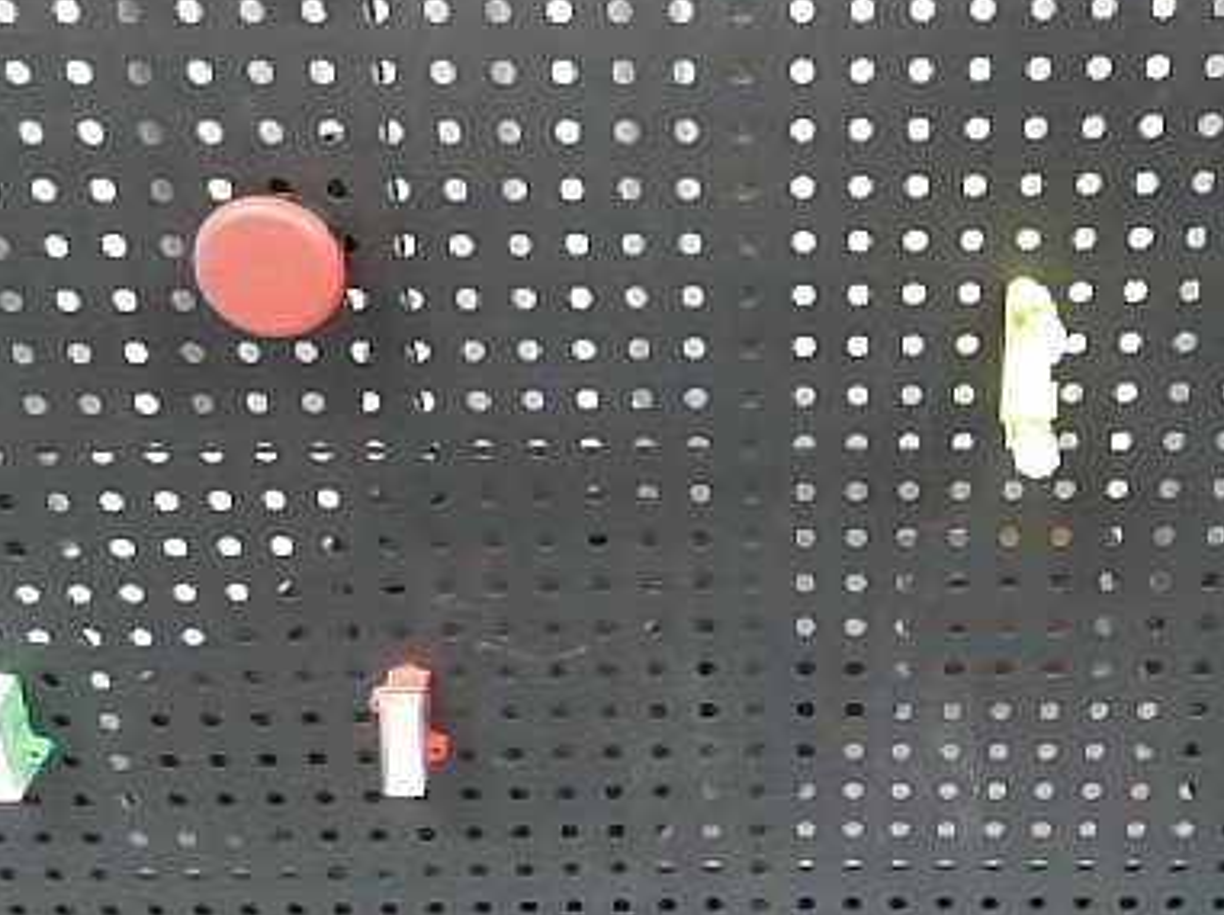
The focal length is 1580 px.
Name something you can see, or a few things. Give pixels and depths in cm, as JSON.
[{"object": "black perforated pegboard panel", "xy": [522, 425], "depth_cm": 46.4}]
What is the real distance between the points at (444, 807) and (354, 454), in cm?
13.1
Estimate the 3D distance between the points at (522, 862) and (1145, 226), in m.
0.291
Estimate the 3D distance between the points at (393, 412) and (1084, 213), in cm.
20.5
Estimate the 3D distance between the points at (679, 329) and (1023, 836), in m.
0.210
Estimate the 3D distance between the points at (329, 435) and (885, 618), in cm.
17.7
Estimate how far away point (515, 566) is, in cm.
48.6
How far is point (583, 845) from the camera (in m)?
0.534
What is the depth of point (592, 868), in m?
0.539
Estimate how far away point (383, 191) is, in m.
0.432
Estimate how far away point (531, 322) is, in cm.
45.0
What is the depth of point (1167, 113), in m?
0.428
